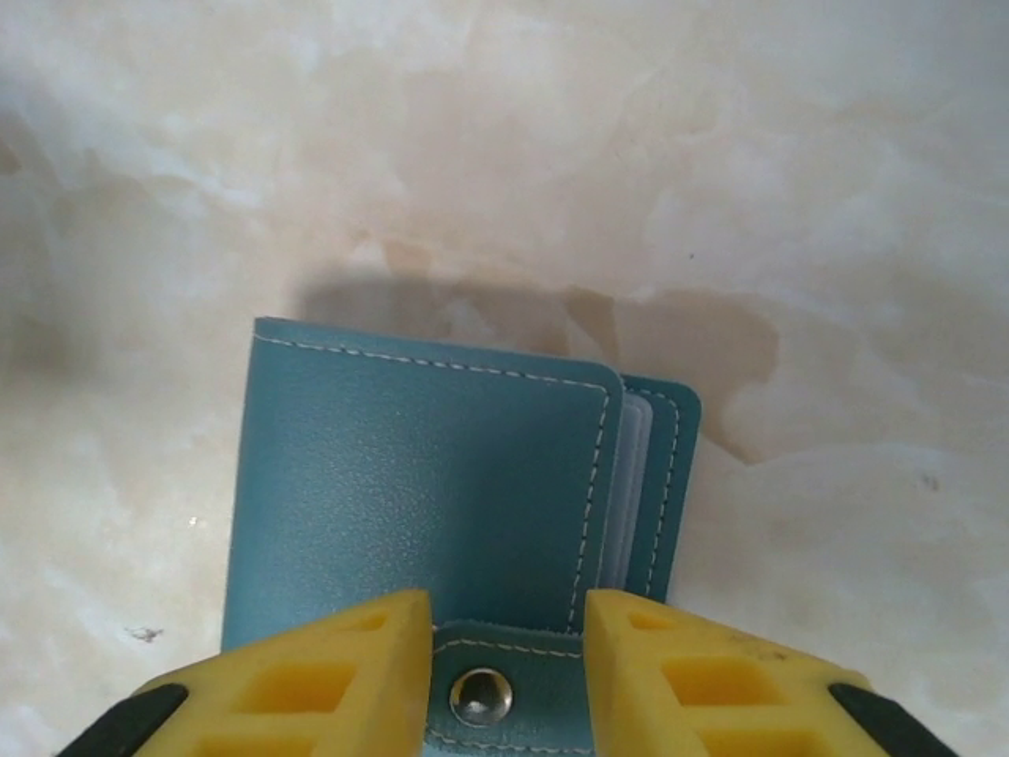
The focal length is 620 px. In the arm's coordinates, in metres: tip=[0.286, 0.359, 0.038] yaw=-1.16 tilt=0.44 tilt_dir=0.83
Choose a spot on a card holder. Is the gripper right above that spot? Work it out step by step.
Card holder: at (498, 481)
Spot straight below the gripper: (516, 603)
Error right in the image ≈ -0.002 m
Error up in the image ≈ 0.020 m
Image right, in the arm's axes = (cos(yaw), sin(yaw)) = (cos(-1.16), sin(-1.16)) = (0.399, -0.917)
Image up, in the arm's axes = (-sin(yaw), cos(yaw)) = (0.917, 0.399)
Move = error right × image right + error up × image up = -0.002 × (0.399, -0.917) + 0.020 × (0.917, 0.399) = (0.018, 0.010) m
Goal = tip + move = (0.286, 0.359) + (0.018, 0.010) = (0.304, 0.369) m
Distance to move = √(0.018² + 0.010²) = 0.021 m
Lined up (within 0.02 m)? 0.021 ≥ 0.02, so no
